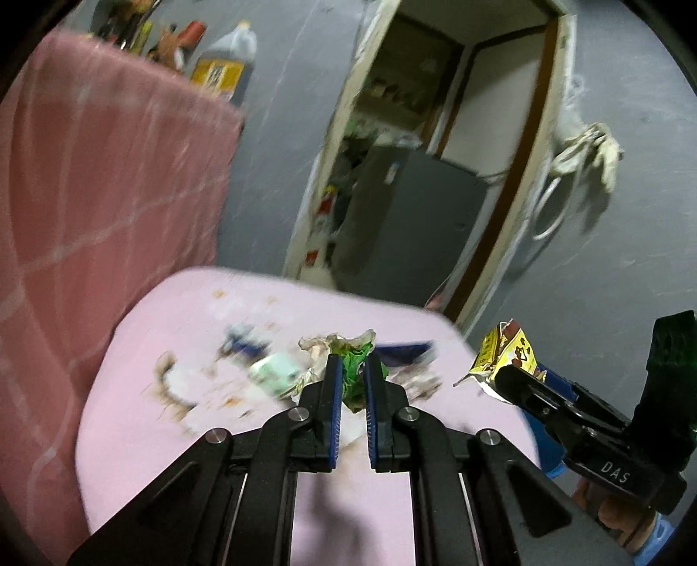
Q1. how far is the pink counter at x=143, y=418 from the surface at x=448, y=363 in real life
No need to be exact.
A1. Approximately 345 mm.

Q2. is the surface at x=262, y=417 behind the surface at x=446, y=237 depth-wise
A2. no

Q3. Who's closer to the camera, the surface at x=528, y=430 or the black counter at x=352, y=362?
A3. I can't tell, because I don't see any black counter.

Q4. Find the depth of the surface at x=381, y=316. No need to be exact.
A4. 399 mm or so.

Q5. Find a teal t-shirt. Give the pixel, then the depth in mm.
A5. No teal t-shirt in view, so I can't say.

